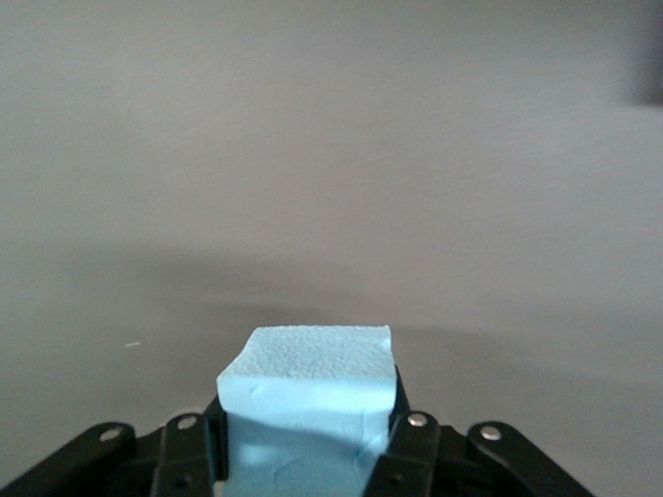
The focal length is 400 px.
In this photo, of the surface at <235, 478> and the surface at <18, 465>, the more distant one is the surface at <18, 465>.
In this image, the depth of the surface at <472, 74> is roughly twenty-five centimetres.
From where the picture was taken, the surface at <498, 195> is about twenty-six centimetres away.
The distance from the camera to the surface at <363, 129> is twenty-six centimetres.
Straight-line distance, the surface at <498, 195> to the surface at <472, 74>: eight centimetres.
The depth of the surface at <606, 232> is twenty-six centimetres.
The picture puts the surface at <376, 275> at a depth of twenty-eight centimetres.
